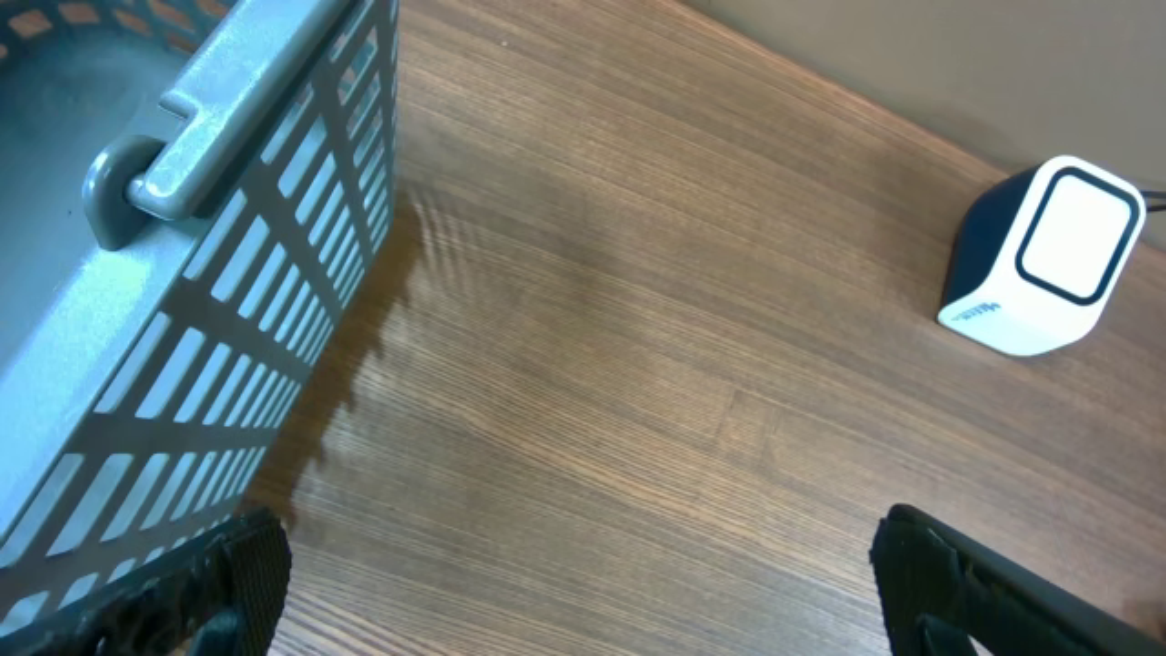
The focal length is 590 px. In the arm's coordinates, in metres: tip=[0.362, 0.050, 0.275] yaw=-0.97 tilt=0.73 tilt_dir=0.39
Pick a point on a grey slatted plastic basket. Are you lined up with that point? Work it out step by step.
Grey slatted plastic basket: at (139, 410)
Spot straight below the gripper: (497, 496)
Error right in the image: about -0.097 m
Error up in the image: about 0.025 m
Image right, in the arm's axes = (cos(yaw), sin(yaw)) = (cos(-0.97), sin(-0.97)) = (0.565, -0.825)
Image up, in the arm's axes = (-sin(yaw), cos(yaw)) = (0.825, 0.565)
Move = error right * image right + error up * image up = -0.097 * (0.565, -0.825) + 0.025 * (0.825, 0.565) = (-0.034, 0.094) m
New position = tip + move = (0.362, 0.050) + (-0.034, 0.094) = (0.328, 0.144) m
Distance to move = sqrt((-0.034)^2 + 0.094^2) = 0.100 m
Lined up (within 0.02 m)? 0.100 >= 0.02, so no
